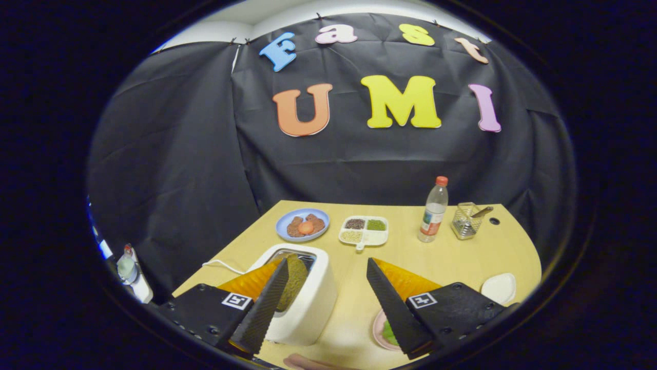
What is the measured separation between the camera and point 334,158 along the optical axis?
31.31 inches

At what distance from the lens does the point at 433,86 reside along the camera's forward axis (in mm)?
523

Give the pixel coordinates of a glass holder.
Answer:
(466, 222)

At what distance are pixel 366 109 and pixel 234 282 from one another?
0.806m

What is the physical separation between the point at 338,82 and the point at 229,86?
24.97 inches

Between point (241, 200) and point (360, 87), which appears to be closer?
point (360, 87)

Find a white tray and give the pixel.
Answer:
[499, 288]

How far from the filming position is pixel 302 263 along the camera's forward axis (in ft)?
0.784

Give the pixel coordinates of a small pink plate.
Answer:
(379,329)

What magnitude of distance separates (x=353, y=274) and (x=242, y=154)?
2.869 feet

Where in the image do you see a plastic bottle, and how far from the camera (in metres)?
(433,210), 0.393 metres

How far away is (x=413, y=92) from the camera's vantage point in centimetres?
57.5

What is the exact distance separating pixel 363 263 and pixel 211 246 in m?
0.779

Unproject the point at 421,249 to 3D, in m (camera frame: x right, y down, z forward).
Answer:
(0.269, 0.215, 0.421)

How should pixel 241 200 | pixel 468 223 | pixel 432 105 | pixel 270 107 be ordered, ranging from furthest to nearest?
1. pixel 241 200
2. pixel 270 107
3. pixel 432 105
4. pixel 468 223

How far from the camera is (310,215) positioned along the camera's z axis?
2.103 feet

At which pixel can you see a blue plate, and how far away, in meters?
(283, 232), 0.551 meters

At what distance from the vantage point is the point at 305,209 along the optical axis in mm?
672

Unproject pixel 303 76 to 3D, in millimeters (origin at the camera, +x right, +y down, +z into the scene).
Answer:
(-154, -666, 656)

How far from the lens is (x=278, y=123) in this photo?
78.4 cm

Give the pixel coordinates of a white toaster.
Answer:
[308, 313]

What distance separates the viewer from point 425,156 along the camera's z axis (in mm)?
686

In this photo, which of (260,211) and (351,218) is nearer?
(351,218)
